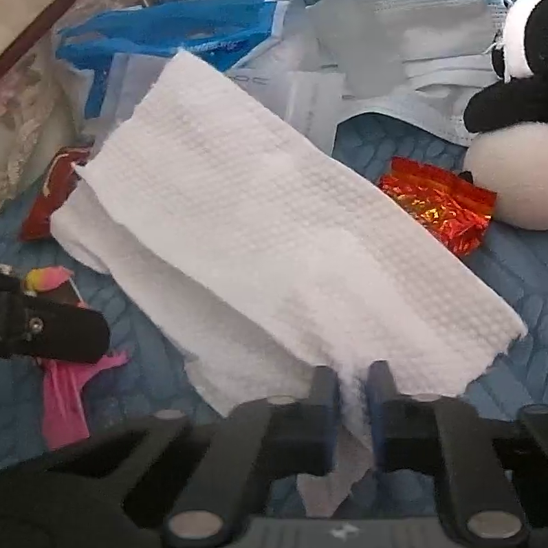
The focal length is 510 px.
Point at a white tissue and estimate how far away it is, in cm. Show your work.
Pixel: (229, 285)
Opposite edges: (183, 353), (364, 180)
Size in the image = sqrt((364 - 183)^2 + (353 - 180)^2) = 250 px
Physical size ≈ 8.8 cm
Distance = focal length * physical size / size in the image = 510 * 8.8 / 250 = 18.0 cm
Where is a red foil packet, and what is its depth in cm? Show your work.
Pixel: (450, 207)
Opposite edges: (380, 179), (486, 229)
Size in the image = sqrt((486 - 380)^2 + (229 - 179)^2) = 117 px
Physical size ≈ 5.1 cm
Distance = focal length * physical size / size in the image = 510 * 5.1 / 117 = 22.2 cm
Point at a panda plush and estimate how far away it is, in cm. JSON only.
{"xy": [535, 124], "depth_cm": 19.4}
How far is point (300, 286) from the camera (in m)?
0.165
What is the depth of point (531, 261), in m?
0.211
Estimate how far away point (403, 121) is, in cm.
27.3
